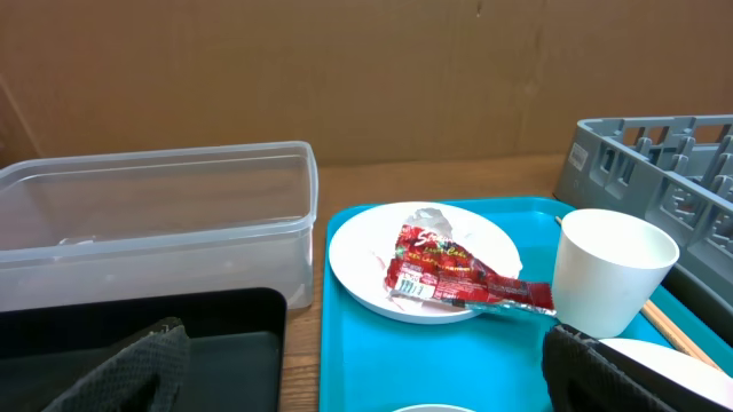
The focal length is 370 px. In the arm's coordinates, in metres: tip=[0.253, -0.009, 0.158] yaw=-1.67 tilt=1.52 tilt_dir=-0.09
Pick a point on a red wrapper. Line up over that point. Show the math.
Red wrapper: pixel (436, 272)
Going straight down, the gripper lands: below the picture
Error right in the picture: about 0.057 m
Error up in the picture: about 0.178 m
Picture right, in the arm's axes = (cos(yaw), sin(yaw)) = (cos(-1.67), sin(-1.67)) = (-0.099, -0.995)
Picture up, in the arm's axes = (-sin(yaw), cos(yaw)) = (0.995, -0.099)
Move = error right * picture right + error up * picture up = 0.057 * (-0.099, -0.995) + 0.178 * (0.995, -0.099) = (0.171, -0.074) m
Target = tip + move = (0.253, -0.009) + (0.171, -0.074) = (0.424, -0.083) m
Distance to move = sqrt(0.171^2 + (-0.074)^2) = 0.186 m
Lined up before moving (within 0.02 m)? 0.186 >= 0.02, so no
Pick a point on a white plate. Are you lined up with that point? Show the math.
White plate: pixel (362, 242)
Going straight down, the gripper lands: below the picture
Error right in the picture: about -0.007 m
Error up in the picture: about 0.270 m
Picture right, in the arm's axes = (cos(yaw), sin(yaw)) = (cos(-1.67), sin(-1.67)) = (-0.099, -0.995)
Picture up, in the arm's axes = (-sin(yaw), cos(yaw)) = (0.995, -0.099)
Move = error right * picture right + error up * picture up = -0.007 * (-0.099, -0.995) + 0.270 * (0.995, -0.099) = (0.269, -0.020) m
Target = tip + move = (0.253, -0.009) + (0.269, -0.020) = (0.522, -0.029) m
Distance to move = sqrt(0.269^2 + (-0.020)^2) = 0.270 m
Lined up (within 0.02 m)? 0.270 >= 0.02, so no
